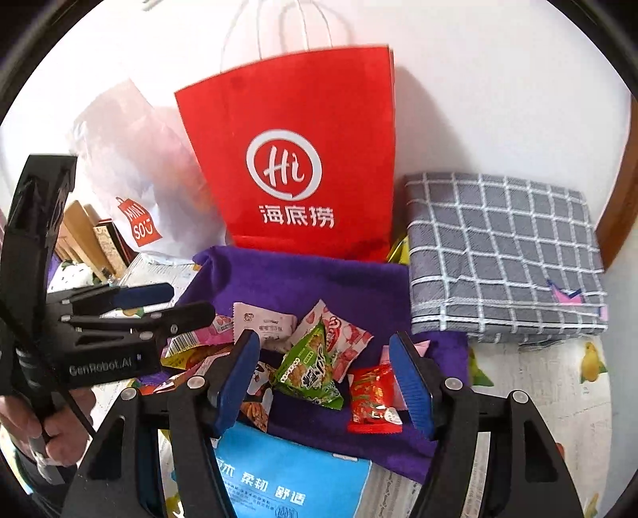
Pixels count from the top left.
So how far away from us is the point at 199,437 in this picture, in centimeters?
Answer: around 4.9 centimeters
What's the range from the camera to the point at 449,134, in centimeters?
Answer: around 26.5 centimeters
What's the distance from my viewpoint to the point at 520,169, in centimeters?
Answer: around 25.7 centimeters
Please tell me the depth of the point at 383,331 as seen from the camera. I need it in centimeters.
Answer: around 25.9 centimeters
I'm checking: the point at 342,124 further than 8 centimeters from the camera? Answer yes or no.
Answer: yes
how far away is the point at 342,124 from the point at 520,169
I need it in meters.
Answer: around 0.289 meters
